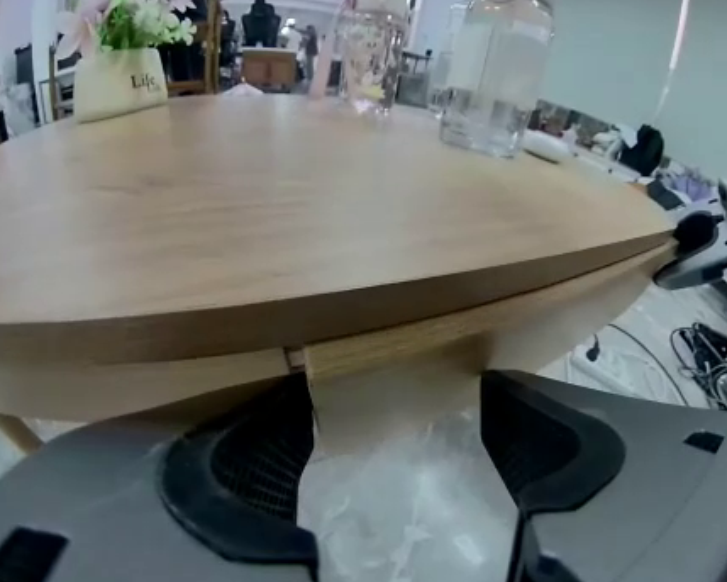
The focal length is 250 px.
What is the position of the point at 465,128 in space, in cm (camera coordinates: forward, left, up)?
(16.6, -7.9, 12.7)

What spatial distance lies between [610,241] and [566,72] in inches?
126.80

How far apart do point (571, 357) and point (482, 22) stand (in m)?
0.733

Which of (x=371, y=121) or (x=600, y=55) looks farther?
(x=600, y=55)

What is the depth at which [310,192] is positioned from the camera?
82mm

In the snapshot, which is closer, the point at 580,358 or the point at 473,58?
the point at 473,58

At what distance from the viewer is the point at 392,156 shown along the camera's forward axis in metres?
0.124

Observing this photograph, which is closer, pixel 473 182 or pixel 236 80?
pixel 473 182

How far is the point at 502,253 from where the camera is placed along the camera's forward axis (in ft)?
0.217

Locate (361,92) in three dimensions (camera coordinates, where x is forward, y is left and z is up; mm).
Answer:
(274, 8, 256)

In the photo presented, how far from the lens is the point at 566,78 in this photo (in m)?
1.560

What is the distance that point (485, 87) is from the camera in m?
0.137

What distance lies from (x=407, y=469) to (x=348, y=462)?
0.099 m

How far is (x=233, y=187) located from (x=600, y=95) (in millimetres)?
3136

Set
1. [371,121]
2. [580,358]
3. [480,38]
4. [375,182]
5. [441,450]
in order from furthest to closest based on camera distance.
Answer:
1. [580,358]
2. [441,450]
3. [371,121]
4. [480,38]
5. [375,182]

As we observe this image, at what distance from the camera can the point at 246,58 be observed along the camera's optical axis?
190.9 centimetres

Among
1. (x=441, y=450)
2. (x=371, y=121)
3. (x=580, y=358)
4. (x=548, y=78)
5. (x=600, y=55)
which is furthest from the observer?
(x=548, y=78)

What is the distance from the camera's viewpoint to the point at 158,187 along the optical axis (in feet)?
0.248

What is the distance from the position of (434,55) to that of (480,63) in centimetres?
434.8

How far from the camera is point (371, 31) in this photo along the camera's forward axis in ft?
0.721

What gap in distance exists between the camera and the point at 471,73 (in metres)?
0.140

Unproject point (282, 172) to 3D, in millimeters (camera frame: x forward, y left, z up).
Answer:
(92, 33, 45)

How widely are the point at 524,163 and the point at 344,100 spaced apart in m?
0.257
